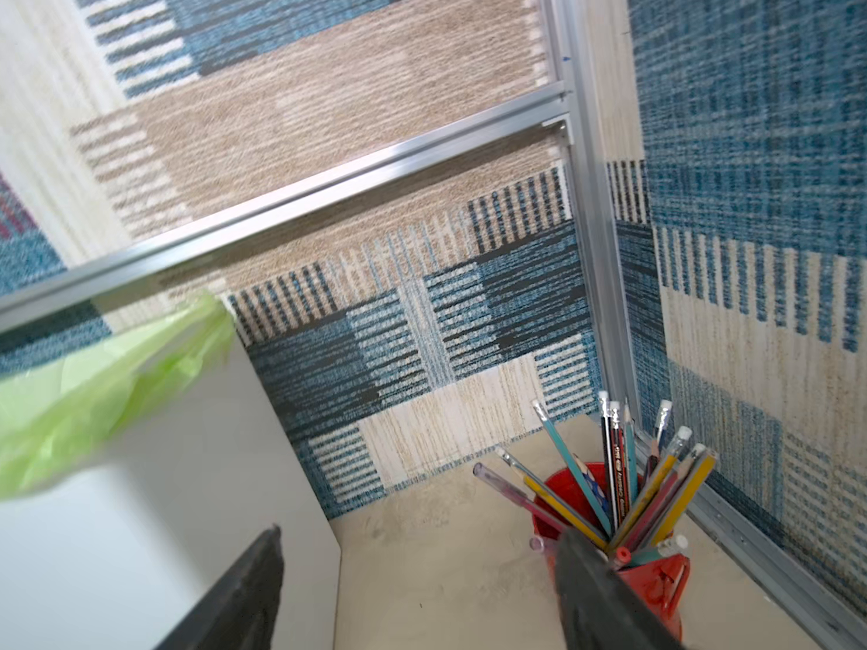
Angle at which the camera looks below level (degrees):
22
